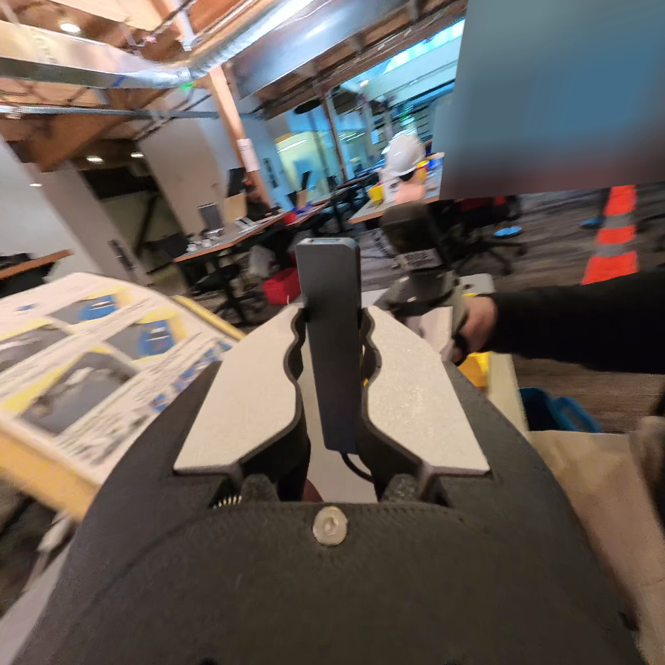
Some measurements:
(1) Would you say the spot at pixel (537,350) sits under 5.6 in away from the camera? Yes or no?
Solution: No.
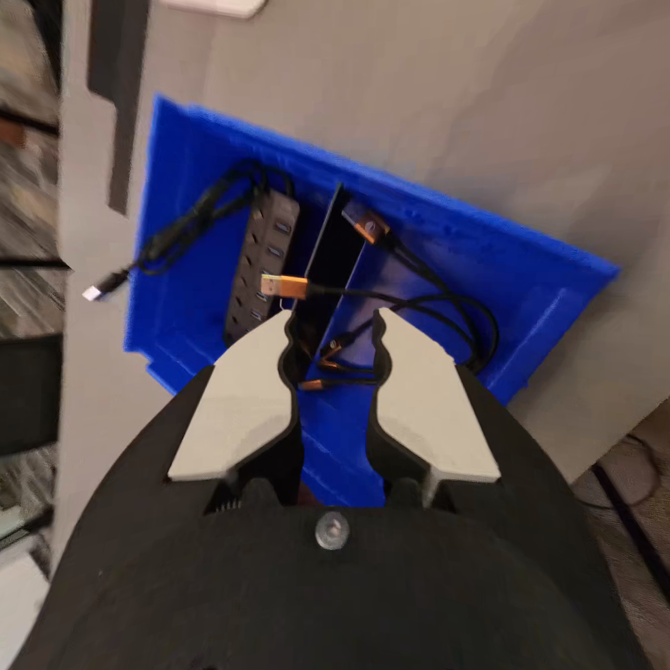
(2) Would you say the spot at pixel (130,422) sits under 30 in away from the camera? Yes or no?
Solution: Yes.
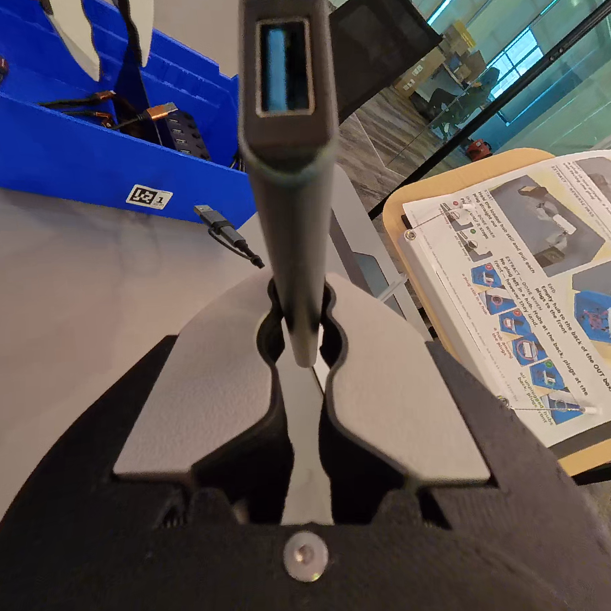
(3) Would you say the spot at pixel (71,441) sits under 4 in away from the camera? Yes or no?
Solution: Yes.
